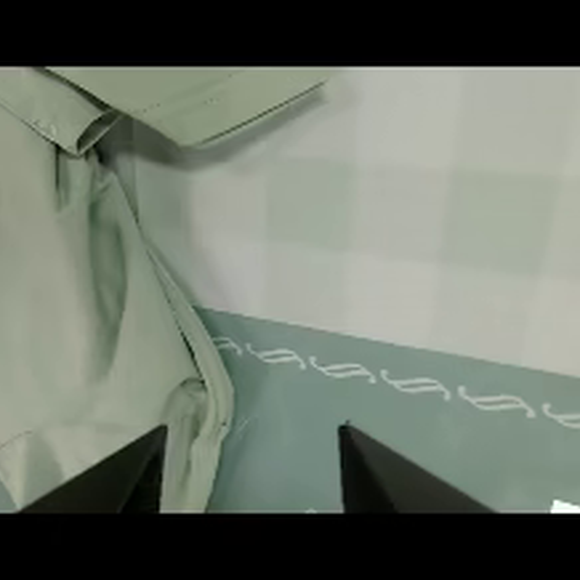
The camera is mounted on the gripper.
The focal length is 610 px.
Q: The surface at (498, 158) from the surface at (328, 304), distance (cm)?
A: 9.9 cm.
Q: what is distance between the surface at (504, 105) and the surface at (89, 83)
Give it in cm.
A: 18.2 cm.
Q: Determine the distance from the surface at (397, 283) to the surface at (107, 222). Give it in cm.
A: 15.5 cm.
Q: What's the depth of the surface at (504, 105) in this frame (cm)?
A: 24.2 cm.
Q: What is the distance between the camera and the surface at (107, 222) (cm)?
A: 32.2 cm.
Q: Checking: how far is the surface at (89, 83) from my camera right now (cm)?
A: 28.6 cm.
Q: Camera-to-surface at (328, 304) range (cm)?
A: 29.9 cm.
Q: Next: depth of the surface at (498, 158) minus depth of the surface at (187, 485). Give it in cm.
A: -12.2 cm.
